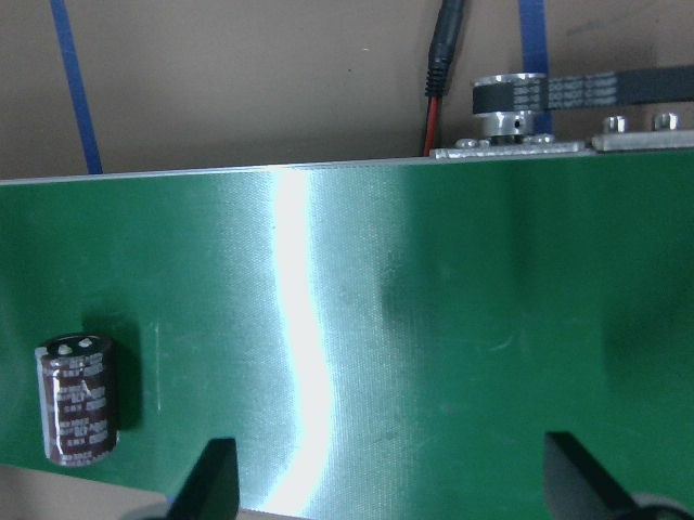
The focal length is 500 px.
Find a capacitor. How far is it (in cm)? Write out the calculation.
Position in the image: (76, 363)
Edges: (72, 333), (85, 464)
Span in pixels = √((85 - 72)² + (464 - 333)²) = 132 px
Actual span ≈ 5.9 cm
Depth = focal length × actual span / span in pixels = 500 × 5.9 / 132 = 22.3 cm
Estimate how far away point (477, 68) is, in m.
0.222
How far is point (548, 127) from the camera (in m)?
0.217
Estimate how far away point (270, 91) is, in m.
0.251
